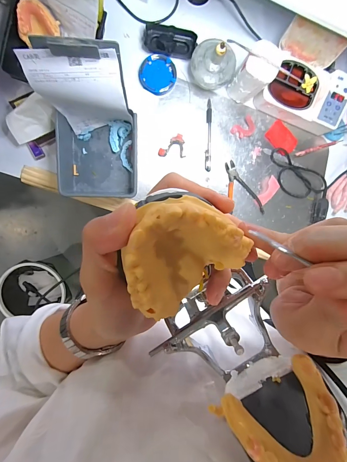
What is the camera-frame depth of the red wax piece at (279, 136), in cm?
60.6
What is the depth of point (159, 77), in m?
0.54
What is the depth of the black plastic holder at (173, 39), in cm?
54.1
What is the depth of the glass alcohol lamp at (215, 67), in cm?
51.3
